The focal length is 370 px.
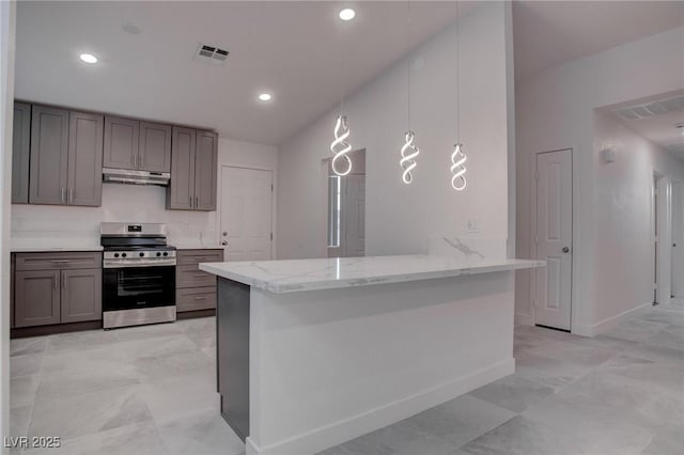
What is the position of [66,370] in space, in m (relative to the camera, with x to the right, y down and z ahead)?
(-2.13, 1.11, 2.90)

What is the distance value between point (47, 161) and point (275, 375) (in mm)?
3809

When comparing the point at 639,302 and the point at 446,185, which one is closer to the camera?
the point at 446,185

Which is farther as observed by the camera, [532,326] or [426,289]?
[532,326]

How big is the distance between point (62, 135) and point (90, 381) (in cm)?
276

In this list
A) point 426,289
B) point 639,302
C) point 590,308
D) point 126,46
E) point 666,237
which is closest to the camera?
point 426,289

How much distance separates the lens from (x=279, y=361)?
1771 mm

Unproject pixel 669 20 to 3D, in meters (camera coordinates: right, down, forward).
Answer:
(2.78, -1.76, 3.18)

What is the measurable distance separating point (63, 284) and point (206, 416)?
2726mm

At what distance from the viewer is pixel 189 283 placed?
4590 mm

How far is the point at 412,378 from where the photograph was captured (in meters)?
2.29

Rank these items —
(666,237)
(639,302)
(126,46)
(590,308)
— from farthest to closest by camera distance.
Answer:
(666,237), (639,302), (590,308), (126,46)

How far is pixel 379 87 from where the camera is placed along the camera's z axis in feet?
13.9

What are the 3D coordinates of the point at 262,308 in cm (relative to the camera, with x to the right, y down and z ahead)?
(-36, 37, 170)

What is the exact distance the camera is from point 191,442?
1.93m

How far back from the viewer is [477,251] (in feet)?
10.1

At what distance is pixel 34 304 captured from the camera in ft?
12.3

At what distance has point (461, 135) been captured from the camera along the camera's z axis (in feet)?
10.8

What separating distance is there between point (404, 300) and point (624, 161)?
410 cm

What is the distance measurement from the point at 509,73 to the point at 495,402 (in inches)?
98.2

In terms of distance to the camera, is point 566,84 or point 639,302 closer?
point 566,84

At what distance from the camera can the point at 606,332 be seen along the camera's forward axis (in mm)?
4141

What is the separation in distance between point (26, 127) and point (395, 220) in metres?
3.91
